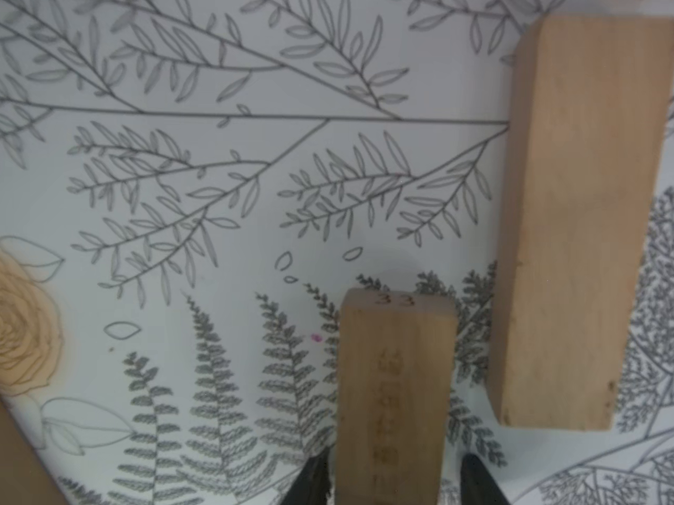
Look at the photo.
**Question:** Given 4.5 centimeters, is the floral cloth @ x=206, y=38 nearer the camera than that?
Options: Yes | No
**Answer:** No

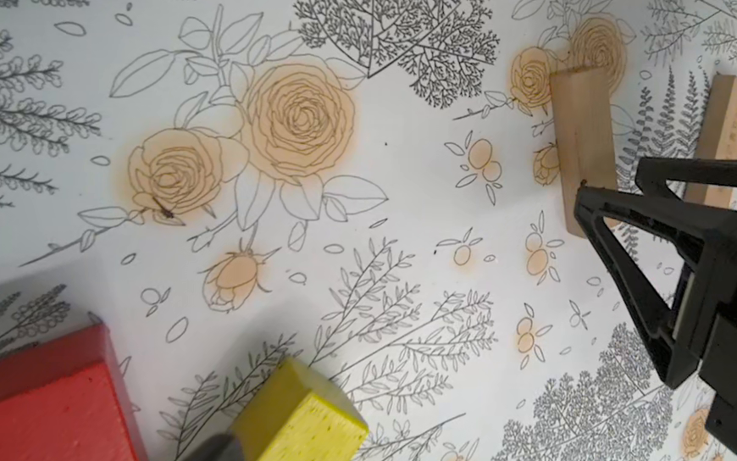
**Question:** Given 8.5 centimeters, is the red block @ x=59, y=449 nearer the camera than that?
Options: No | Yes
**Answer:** No

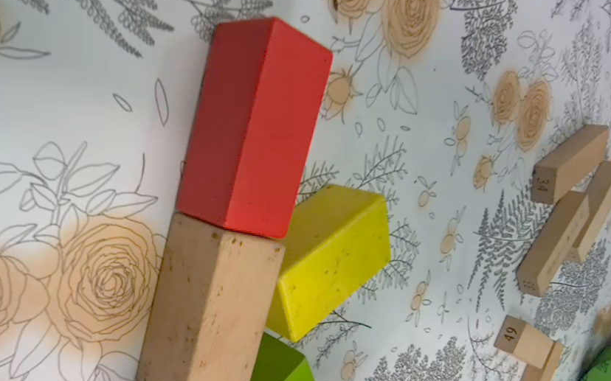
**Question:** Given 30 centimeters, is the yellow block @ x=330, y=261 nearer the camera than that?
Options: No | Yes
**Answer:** Yes

